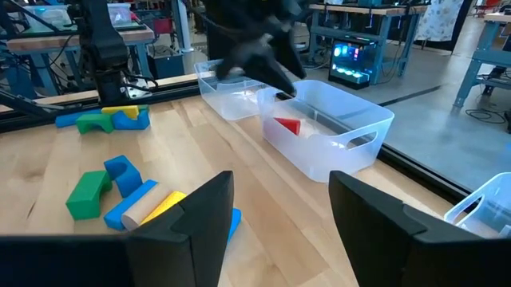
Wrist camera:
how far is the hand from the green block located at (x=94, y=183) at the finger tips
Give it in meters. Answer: 0.316 meters
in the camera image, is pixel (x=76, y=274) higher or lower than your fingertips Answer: lower
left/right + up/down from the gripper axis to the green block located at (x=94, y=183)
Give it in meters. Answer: left: 0.220 meters; down: 0.111 meters
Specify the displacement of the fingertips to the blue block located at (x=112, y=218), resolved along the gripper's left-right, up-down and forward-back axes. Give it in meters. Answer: left: 0.175 meters; down: 0.129 meters; forward: 0.151 meters
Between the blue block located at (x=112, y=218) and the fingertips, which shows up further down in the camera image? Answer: the blue block located at (x=112, y=218)
